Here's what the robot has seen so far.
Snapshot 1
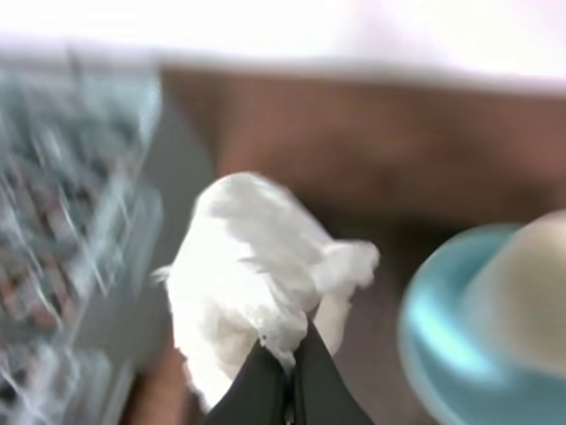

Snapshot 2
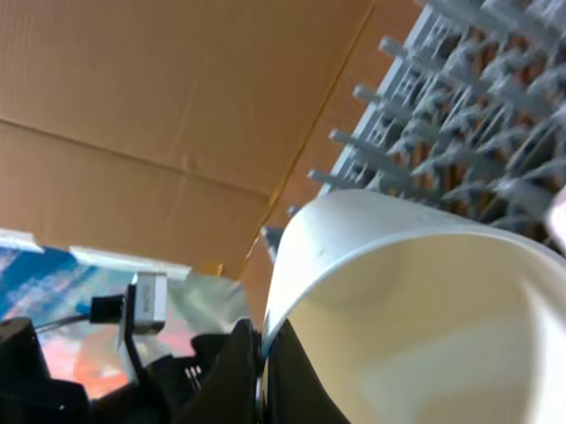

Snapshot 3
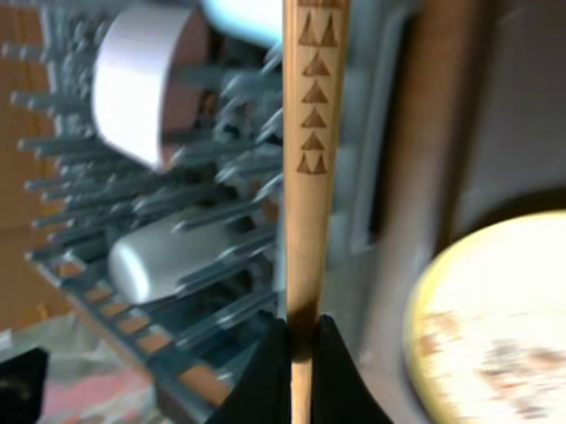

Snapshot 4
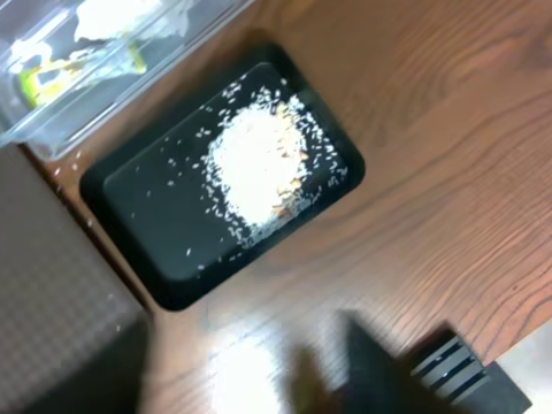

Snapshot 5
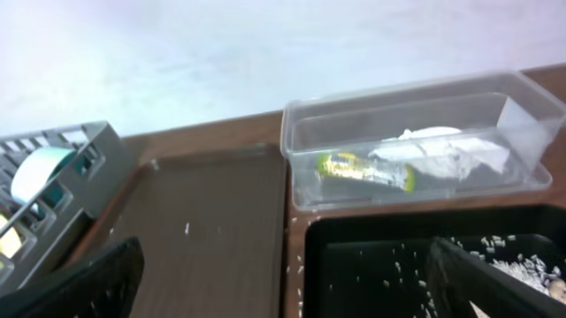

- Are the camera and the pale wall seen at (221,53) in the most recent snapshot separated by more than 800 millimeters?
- no
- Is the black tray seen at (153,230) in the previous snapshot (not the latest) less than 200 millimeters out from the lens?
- no
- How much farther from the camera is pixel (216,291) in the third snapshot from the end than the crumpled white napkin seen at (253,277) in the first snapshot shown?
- 294 millimeters
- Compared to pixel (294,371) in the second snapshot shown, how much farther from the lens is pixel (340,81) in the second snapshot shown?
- roughly 578 millimeters
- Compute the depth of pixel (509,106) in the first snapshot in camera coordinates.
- roughly 311 millimeters
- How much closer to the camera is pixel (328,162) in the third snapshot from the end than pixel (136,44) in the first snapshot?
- 295 millimeters
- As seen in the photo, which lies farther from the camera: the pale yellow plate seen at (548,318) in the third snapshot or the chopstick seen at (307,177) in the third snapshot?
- the pale yellow plate
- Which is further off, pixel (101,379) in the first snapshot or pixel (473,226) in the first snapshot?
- pixel (473,226) in the first snapshot
